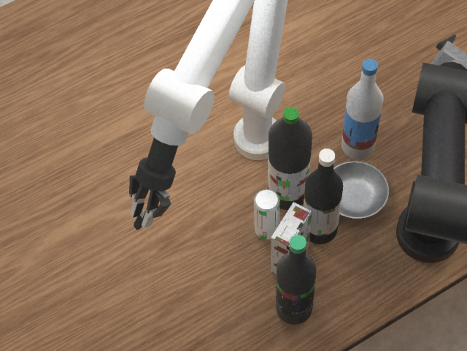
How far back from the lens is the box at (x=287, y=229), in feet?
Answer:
6.3
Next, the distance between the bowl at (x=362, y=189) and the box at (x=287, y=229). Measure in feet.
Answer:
1.0
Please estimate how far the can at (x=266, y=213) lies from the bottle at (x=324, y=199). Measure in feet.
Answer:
0.4
